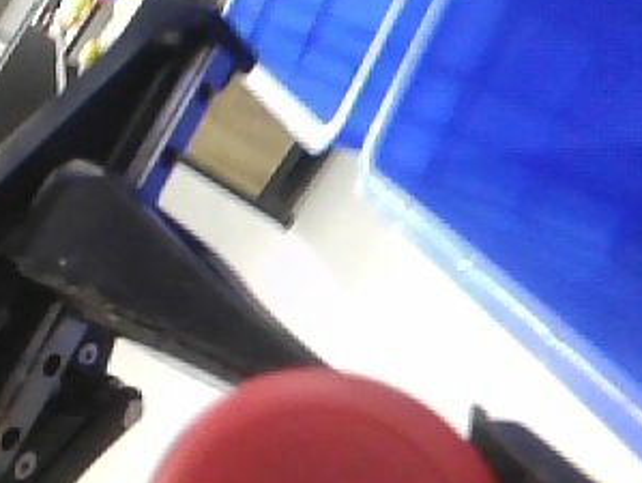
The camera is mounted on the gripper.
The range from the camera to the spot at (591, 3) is 51.4cm.
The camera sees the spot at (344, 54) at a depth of 97.1cm.
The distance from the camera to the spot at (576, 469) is 10.4cm.
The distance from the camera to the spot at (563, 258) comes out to 51.2cm.
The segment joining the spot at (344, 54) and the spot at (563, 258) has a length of 50.1cm.
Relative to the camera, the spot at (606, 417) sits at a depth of 30.0cm.
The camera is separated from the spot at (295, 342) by 16.4cm.
